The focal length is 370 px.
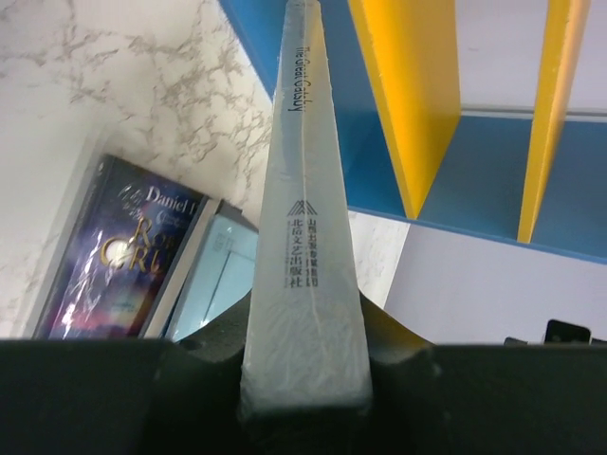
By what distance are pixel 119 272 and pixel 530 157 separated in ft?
1.160

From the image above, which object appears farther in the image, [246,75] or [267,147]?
[267,147]

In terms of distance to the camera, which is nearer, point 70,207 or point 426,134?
point 70,207

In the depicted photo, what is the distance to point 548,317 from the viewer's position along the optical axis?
0.757m

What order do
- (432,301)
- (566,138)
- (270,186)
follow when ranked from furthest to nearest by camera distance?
(432,301), (566,138), (270,186)

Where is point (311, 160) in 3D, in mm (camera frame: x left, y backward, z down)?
(-1, -103, -19)

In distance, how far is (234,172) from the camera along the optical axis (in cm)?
39.7

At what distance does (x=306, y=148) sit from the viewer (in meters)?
0.106

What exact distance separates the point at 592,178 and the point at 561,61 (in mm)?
251

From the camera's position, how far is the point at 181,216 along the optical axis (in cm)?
32.8

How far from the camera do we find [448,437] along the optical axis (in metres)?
0.030

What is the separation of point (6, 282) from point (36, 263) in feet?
0.068

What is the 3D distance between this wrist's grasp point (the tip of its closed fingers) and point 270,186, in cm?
6.0

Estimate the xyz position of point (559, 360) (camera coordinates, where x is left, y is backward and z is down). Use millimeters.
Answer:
(-23, -34, 12)

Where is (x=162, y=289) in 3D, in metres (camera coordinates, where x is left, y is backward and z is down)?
(0.122, -0.307, 0.050)

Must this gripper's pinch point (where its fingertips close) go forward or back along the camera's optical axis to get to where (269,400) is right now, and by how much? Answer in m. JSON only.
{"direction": "back", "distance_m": 0.099}

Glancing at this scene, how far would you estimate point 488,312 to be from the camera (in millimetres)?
813

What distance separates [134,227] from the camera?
11.48 inches

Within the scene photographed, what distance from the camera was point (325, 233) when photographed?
86mm

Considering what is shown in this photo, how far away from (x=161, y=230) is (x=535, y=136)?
1.042 feet

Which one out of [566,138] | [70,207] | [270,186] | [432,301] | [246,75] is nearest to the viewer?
[270,186]

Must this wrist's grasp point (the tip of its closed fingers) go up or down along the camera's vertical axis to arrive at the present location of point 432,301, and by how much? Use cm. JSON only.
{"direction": "down", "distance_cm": 15.4}

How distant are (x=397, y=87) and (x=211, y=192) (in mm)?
209

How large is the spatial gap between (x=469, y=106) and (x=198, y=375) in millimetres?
1062

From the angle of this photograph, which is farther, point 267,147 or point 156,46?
point 267,147

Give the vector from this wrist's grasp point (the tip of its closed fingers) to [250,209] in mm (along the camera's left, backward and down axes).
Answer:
(66, -281, -41)

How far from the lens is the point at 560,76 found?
10.18 inches
